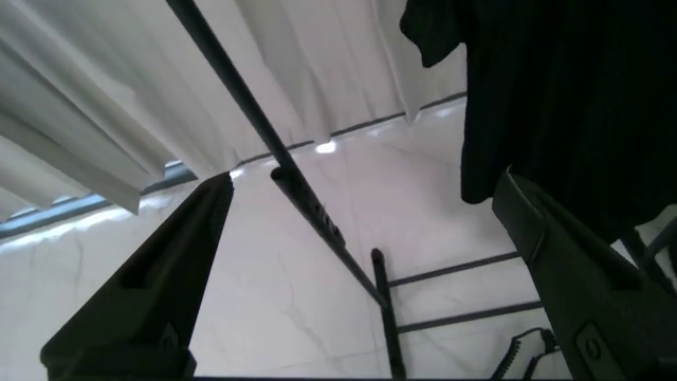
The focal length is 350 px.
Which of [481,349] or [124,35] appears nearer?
[481,349]

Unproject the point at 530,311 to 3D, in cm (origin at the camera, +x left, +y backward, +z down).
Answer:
(-54.3, -95.3, 33.2)

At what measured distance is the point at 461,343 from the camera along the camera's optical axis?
37.95 inches

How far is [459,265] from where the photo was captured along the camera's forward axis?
108.1 cm

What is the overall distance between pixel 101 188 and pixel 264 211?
693 millimetres

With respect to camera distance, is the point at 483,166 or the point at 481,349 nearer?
the point at 483,166

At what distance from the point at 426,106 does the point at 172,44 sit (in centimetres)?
99.8

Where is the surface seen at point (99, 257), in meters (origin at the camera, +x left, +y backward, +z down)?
(1.098, -1.578, 0.301)

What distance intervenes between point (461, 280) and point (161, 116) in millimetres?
1220

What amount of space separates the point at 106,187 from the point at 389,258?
1.225m

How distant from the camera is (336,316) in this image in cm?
111.3

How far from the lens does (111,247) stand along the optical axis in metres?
1.593

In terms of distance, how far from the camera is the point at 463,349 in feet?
3.131

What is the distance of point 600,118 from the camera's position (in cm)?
42.0

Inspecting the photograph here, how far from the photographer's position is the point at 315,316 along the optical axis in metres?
1.133

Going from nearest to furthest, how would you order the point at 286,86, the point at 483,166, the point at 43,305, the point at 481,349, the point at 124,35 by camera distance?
the point at 483,166 → the point at 481,349 → the point at 124,35 → the point at 286,86 → the point at 43,305

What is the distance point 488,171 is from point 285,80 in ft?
2.947

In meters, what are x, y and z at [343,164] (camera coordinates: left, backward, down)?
(-0.029, -1.450, -0.119)

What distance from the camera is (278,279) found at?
1247mm

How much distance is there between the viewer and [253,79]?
1275mm

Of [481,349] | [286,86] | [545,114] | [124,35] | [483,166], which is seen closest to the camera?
[545,114]

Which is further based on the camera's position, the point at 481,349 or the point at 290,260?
the point at 290,260

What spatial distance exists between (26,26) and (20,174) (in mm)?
845
